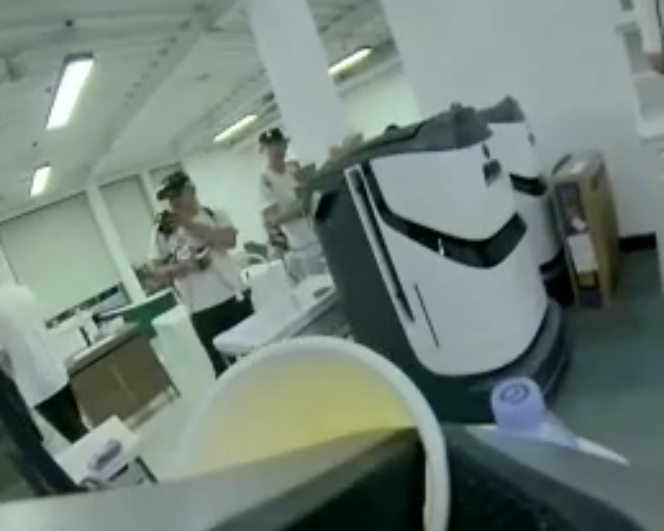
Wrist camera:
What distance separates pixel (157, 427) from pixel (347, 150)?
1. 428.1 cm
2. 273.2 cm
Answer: 2. 273.2 cm
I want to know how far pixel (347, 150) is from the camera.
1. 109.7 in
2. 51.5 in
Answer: 2. 51.5 in
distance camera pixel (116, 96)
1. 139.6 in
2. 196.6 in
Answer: 1. 139.6 in
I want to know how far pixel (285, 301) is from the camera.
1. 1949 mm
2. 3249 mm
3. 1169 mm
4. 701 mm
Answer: 1. 1949 mm
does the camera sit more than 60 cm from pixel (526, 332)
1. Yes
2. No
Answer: 1. Yes
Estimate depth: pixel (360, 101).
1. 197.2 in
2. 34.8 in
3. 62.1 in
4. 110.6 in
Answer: 1. 197.2 in
